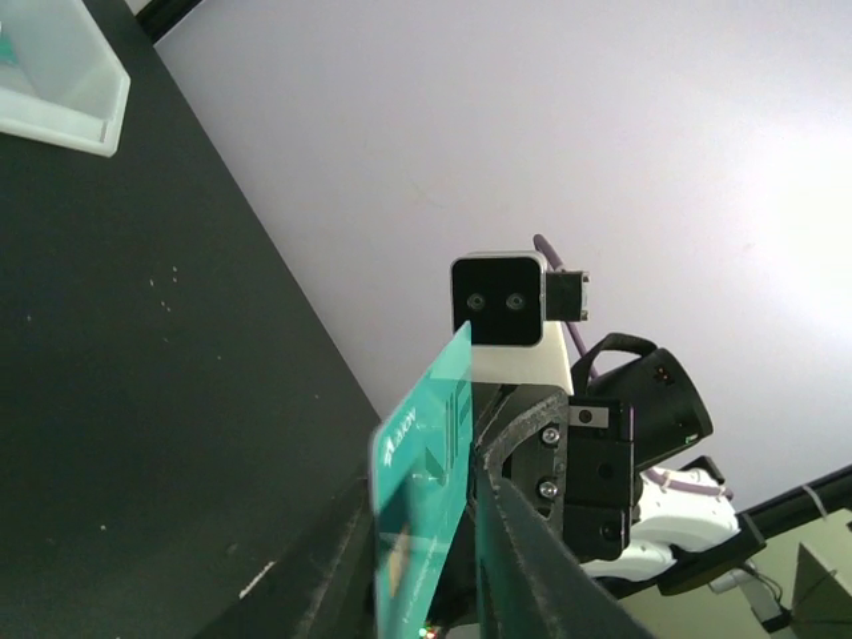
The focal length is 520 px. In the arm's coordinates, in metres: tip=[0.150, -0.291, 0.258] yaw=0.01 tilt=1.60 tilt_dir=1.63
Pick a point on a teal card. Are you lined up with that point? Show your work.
Teal card: pixel (421, 446)
Going straight down, the gripper lands at: (416, 511)
Gap right in the image ≈ -0.005 m
Gap up in the image ≈ 0.010 m
Image right, in the arm's axes = (cos(yaw), sin(yaw)) = (cos(0.01), sin(0.01)) = (1.000, 0.010)
Image up, in the arm's axes = (-sin(yaw), cos(yaw)) = (-0.010, 1.000)
Move = gap right × image right + gap up × image up = -0.005 × (1.000, 0.010) + 0.010 × (-0.010, 1.000) = (-0.005, 0.010) m
Target = tip + move = (0.150, -0.291) + (-0.005, 0.010) = (0.145, -0.281) m
Length of the move = √((-0.005)² + 0.010²) = 0.011 m
Lined up (within 0.02 m)? 0.011 < 0.02, so yes
